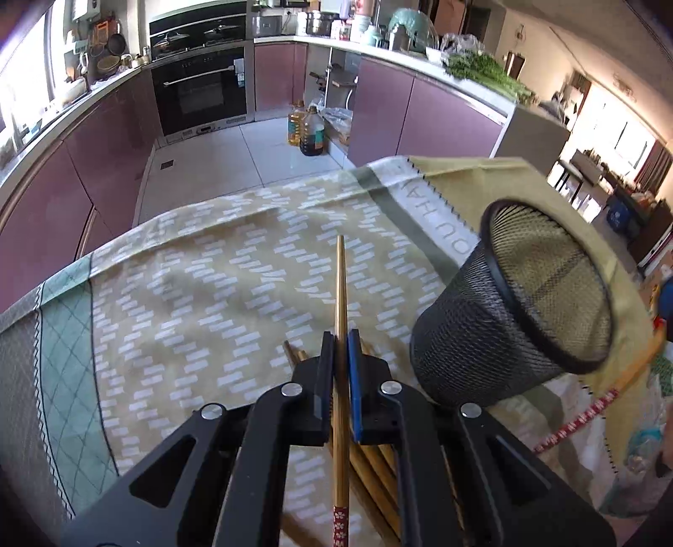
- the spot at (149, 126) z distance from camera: 55.2 inches
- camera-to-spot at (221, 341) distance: 5.6 inches
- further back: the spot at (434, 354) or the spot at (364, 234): The spot at (364, 234)
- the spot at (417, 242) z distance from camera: 8.2 inches
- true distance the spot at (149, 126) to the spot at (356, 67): 64.5 inches
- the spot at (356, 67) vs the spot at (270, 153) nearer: The spot at (356, 67)
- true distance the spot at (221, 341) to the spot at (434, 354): 4.9 inches
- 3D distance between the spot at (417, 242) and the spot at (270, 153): 66.3 inches
